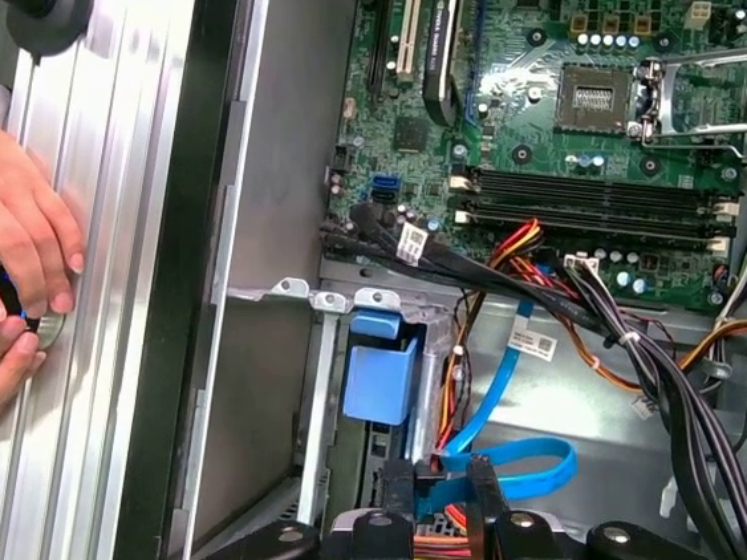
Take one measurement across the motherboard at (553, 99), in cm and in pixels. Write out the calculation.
Actual size ≈ 23.8 cm
Edge pixels: (348, 67), (742, 130)
Apparent size = √((742 − 348)² + (130 − 67)²) = 399 px
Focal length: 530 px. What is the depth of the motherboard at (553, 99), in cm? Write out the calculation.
Distance from the camera = focal length × actual size ÷ apparent size = 530 × 23.8 ÷ 399 = 31.6 cm
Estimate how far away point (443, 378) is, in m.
0.268
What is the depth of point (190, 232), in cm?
19.1
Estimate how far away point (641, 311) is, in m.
0.312
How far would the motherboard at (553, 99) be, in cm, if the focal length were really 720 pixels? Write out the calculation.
Distance from the camera = focal length × actual size ÷ apparent size = 720 × 23.8 ÷ 399 = 42.9 cm
